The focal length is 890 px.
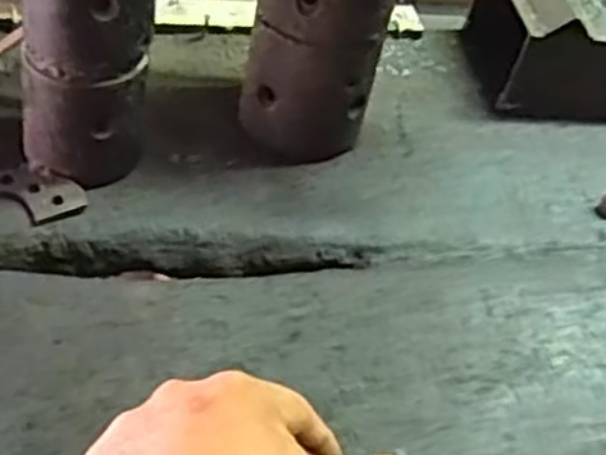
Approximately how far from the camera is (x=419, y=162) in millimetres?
655

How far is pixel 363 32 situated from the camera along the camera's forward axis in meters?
0.573

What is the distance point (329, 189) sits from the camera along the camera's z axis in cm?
61.5

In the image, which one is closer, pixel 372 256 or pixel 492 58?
pixel 372 256

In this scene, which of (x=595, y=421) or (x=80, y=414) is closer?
(x=80, y=414)

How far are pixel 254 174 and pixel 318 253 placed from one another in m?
0.076

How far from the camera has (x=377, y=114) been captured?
0.683 meters

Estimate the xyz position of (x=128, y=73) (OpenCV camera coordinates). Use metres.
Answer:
(-0.107, -0.094, 0.533)

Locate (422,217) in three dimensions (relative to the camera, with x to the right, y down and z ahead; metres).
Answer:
(0.078, -0.007, 0.606)

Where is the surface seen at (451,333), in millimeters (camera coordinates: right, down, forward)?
(87, 63, 548)

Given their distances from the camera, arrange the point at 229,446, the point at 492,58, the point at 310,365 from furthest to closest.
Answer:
1. the point at 492,58
2. the point at 310,365
3. the point at 229,446

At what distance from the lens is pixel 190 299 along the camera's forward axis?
52.9 centimetres

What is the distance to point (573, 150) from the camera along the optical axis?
691mm

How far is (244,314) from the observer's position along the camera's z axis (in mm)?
529

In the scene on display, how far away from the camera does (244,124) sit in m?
0.643

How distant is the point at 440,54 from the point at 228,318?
1.143 ft

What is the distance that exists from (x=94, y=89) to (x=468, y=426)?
11.42 inches

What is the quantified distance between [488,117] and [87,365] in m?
0.382

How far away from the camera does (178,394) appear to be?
358 millimetres

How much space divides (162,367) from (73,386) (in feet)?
0.165

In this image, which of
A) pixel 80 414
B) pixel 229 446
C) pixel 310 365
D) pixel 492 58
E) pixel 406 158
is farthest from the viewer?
pixel 492 58

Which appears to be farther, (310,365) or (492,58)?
(492,58)

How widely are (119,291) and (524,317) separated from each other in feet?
0.808
